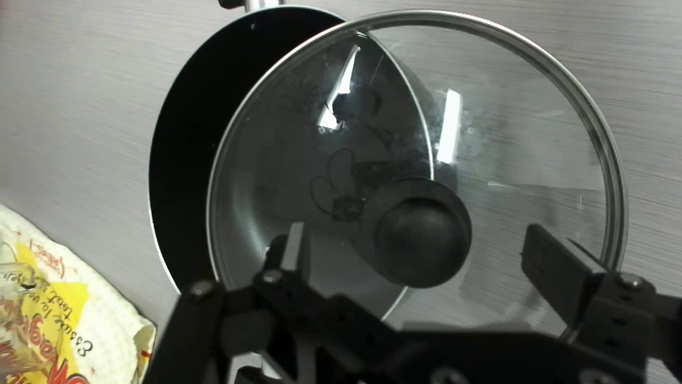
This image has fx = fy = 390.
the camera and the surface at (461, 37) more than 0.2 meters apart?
Yes.

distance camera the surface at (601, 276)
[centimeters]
12.0 centimeters.

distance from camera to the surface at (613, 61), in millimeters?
258 millimeters.

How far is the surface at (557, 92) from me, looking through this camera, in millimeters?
274 millimeters.

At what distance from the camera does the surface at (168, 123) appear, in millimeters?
332 millimeters.

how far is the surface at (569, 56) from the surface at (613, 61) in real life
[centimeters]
2.6 centimeters.

